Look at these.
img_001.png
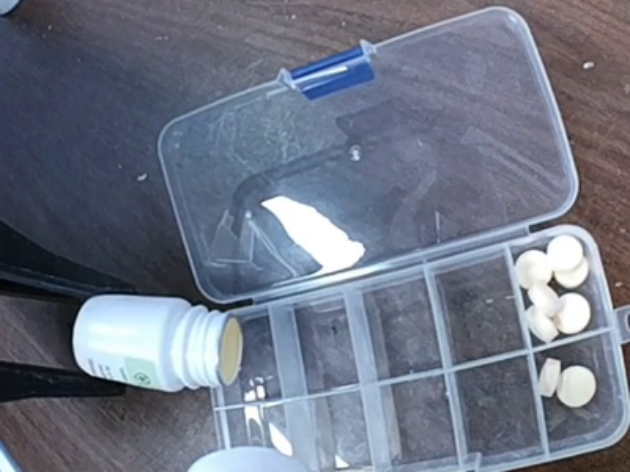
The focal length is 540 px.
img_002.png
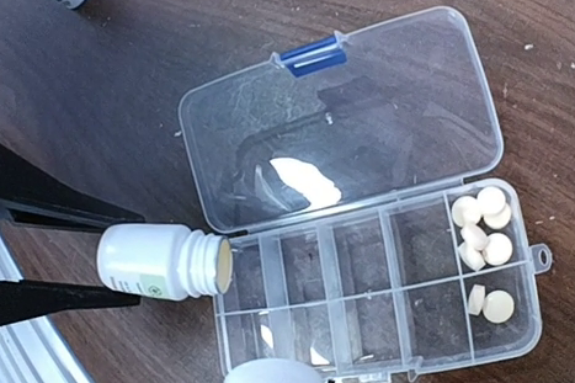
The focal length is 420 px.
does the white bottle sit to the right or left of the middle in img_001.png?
left
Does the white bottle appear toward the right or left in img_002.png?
left
